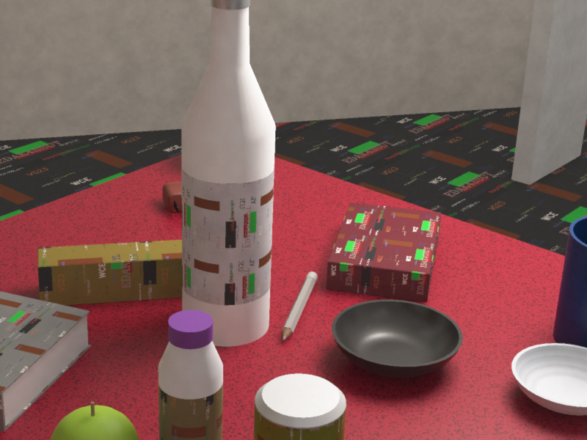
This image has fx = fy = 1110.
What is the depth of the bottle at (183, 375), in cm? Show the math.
Real size: about 4.3 cm
Endpoints: (158, 375), (222, 375)
Apparent size = 222 - 158 = 64 px
Depth = focal length * real size / apparent size = 1110 * 4.3 / 64 = 74.6 cm
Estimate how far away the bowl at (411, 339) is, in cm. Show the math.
Real size: about 10.6 cm
Endpoints: (334, 339), (462, 339)
Apparent size = 462 - 334 = 128 px
Depth = focal length * real size / apparent size = 1110 * 10.6 / 128 = 91.9 cm
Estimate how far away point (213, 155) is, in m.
0.87
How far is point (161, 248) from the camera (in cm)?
101.2
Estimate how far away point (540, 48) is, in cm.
304.0
